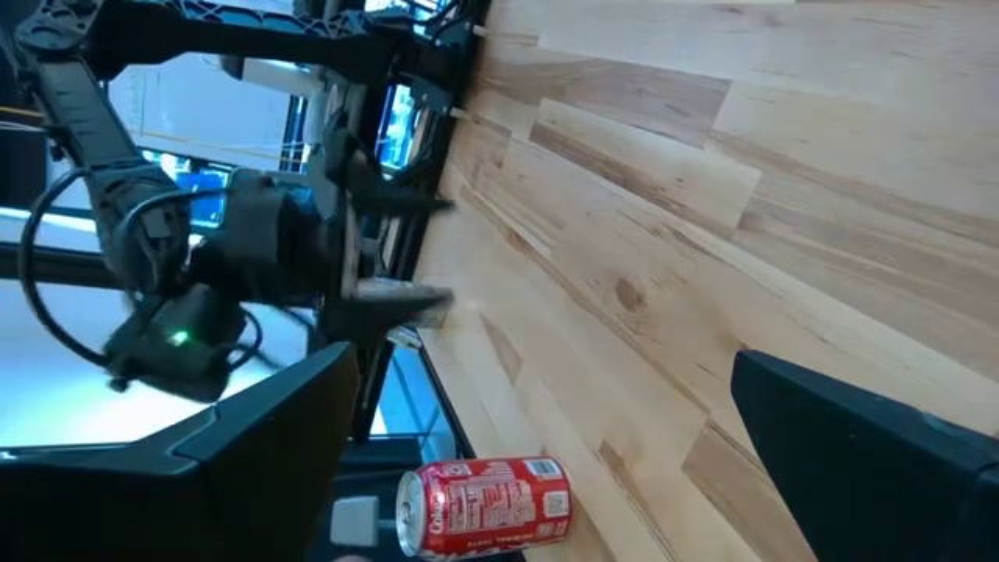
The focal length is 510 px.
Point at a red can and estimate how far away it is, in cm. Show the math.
Position in the image: (479, 508)
Edge pixels: (397, 515), (570, 501)
Size in pixels = √((570 - 397)² + (515 - 501)²) = 174 px
True size ≈ 12.9 cm
Depth = focal length × true size / size in pixels = 510 × 12.9 / 174 = 37.8 cm
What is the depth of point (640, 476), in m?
0.334
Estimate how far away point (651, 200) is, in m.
0.357
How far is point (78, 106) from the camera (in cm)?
39.3
